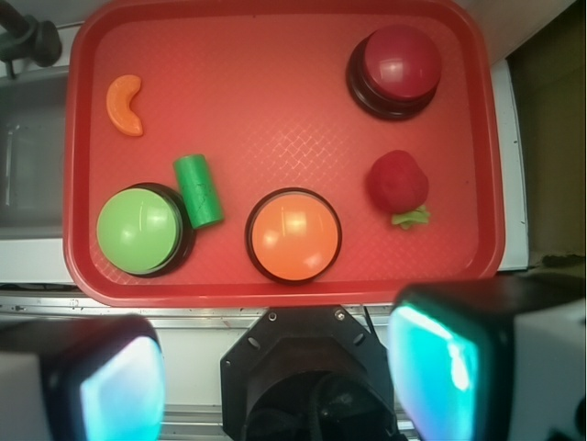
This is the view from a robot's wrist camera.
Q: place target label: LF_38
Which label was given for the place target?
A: The place target label is LF_38.
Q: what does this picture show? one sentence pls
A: A wrist-camera view looking down at a red tray with three coloured push buttons and a few small colourful objects on it.
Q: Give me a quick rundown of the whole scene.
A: A red tray holds three dome-topped buttons in green, orange and red, plus a green cylinder, an orange curved piece and a red round item with a green end. Dark gripper hardware with bright cyan-lit parts shows along the bottom edge. There's a grey basin-like area off to the left of the tray.
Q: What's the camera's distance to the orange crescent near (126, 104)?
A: Estimated at 11.3 inches.
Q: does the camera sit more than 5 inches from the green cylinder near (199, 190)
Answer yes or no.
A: Yes.
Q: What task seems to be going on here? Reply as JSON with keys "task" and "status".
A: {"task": "probably handling small objects or pressing buttons on a tray", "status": "nothing held in the gripper yet"}
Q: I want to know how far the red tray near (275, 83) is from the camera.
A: Looks like 11.8 inches.
